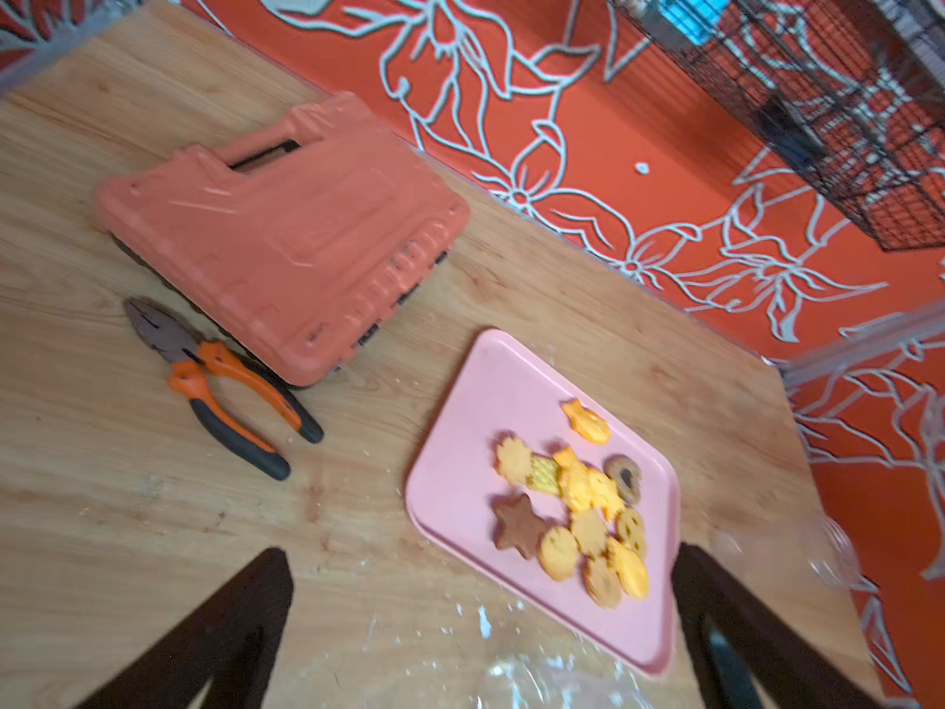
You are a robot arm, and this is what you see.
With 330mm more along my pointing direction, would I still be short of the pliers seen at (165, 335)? Nope.
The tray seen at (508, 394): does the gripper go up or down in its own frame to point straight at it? Down.
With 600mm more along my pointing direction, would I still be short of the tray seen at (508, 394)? Nope.
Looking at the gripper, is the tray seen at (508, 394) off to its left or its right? Right.
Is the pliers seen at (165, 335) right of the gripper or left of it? Left.
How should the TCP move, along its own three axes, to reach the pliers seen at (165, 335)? Left: 224mm, down: 36mm and forward: 195mm.
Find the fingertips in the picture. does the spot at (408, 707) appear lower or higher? Lower.
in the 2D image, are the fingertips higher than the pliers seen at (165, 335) Nope.
